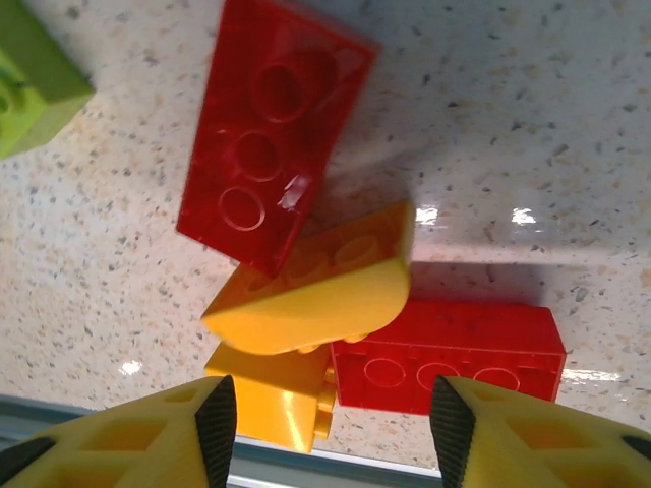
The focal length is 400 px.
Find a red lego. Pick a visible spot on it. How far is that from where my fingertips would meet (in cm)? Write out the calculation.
Where the fingertips would meet: pixel (332, 396), depth: about 9.3 cm
Red lego: pixel (290, 70), depth: about 8.4 cm
Ahead = object depth - fingertip depth = 8.4 - 9.3 = -0.9 cm
Right of the fingertips: about -0.9 cm
Down from the fingertips: about -7.2 cm
Straight-line distance = sqrt(ahead^2 + right^2 + down^2) = sqrt((-0.9)^2 + (-0.9)^2 + (-7.2)^2) = 7.3 cm
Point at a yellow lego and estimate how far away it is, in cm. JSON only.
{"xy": [340, 287], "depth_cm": 9.7}
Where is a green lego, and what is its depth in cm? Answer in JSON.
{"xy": [44, 90], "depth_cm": 10.6}
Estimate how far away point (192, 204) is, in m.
0.106
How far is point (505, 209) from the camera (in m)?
0.110
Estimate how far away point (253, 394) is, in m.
0.128
